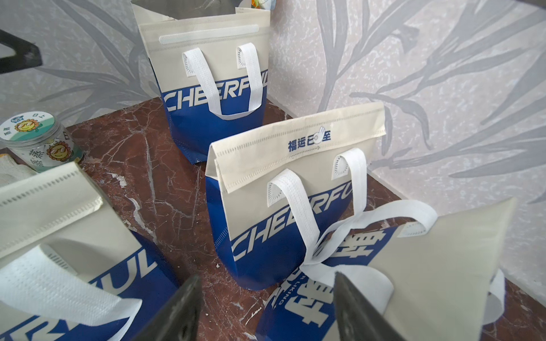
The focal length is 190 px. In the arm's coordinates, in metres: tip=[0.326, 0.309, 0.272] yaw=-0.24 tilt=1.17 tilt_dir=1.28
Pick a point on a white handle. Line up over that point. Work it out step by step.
White handle: pixel (194, 59)
Where the gripper would land: (246, 324)
Offset right in the picture ≈ -0.110 m
Offset up in the picture ≈ 0.281 m
Picture right, in the arm's axes = (cos(yaw), sin(yaw)) = (cos(-0.24), sin(-0.24)) = (0.971, -0.238)
Picture up, in the arm's axes = (-sin(yaw), cos(yaw)) = (0.238, 0.971)
Move = offset right · picture right + offset up · picture up = -0.110 · (0.971, -0.238) + 0.281 · (0.238, 0.971) = (-0.040, 0.299) m
Goal = tip + move = (0.326, 0.309) + (-0.040, 0.299) = (0.286, 0.608) m
Length of the move = √((-0.040)² + 0.299²) = 0.302 m
Lined up before moving (within 0.02 m)? 0.302 ≥ 0.02, so no
